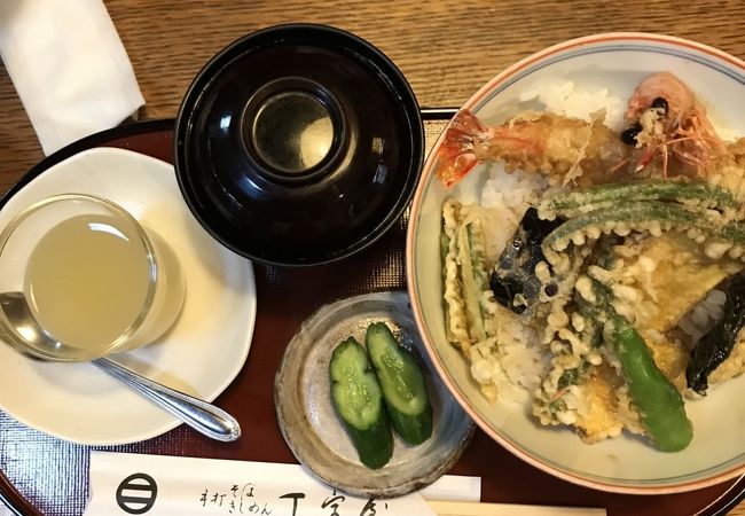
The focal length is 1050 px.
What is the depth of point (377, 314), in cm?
51.7
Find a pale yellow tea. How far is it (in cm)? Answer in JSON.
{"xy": [87, 281], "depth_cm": 49.0}
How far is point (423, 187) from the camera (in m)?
0.45
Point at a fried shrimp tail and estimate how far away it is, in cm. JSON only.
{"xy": [533, 147], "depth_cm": 45.1}
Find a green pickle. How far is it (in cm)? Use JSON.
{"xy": [360, 404], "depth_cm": 49.8}
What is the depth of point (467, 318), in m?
0.47
